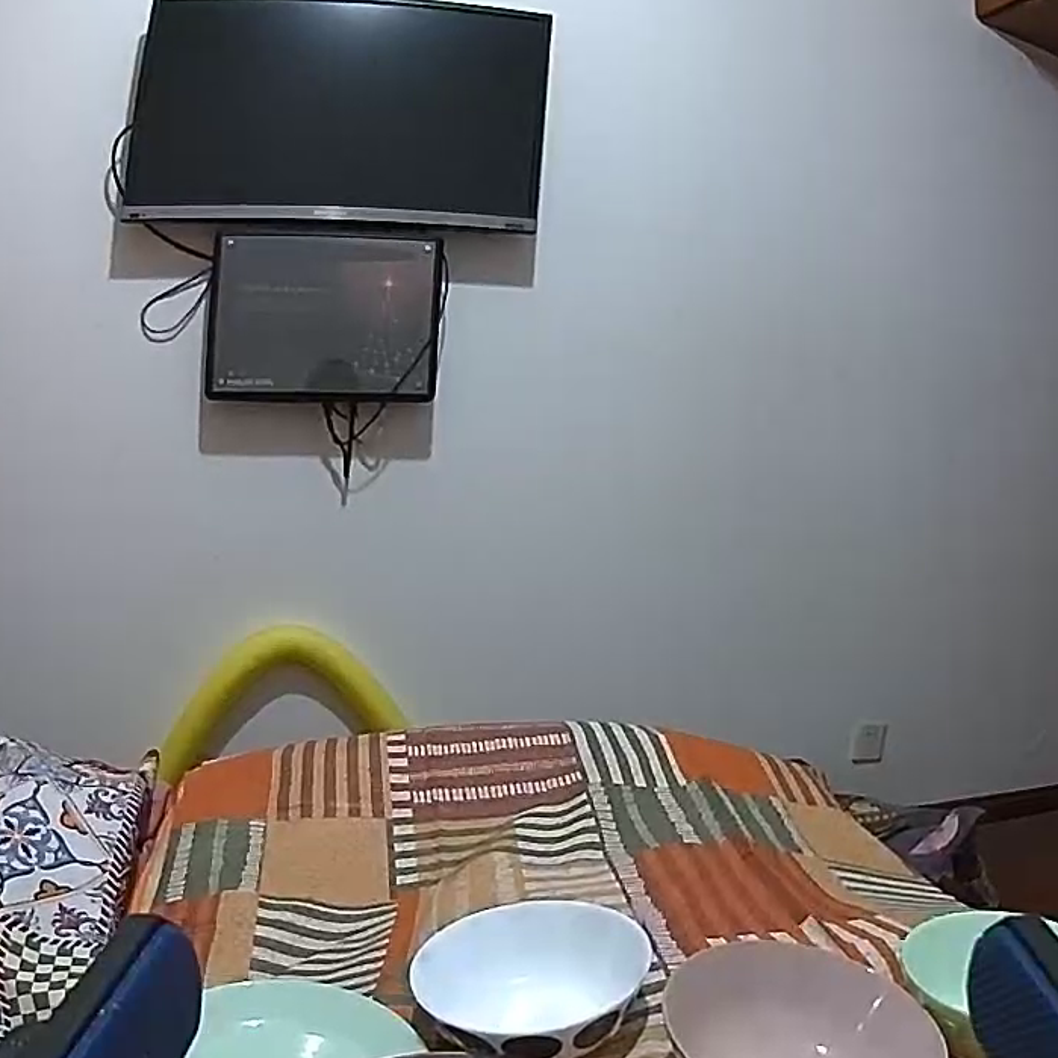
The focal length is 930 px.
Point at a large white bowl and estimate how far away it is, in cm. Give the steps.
Position in the image: (530, 978)
Opposite edges: (410, 981), (642, 981)
Apparent size = 642 - 410 = 232 px
True size ≈ 13.9 cm
Distance = focal length · true size / apparent size = 930 · 13.9 / 232 = 55.7 cm
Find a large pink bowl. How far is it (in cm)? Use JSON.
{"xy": [809, 1048], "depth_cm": 49.9}
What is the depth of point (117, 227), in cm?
134.9
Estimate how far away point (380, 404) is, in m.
1.575
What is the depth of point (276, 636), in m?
1.594
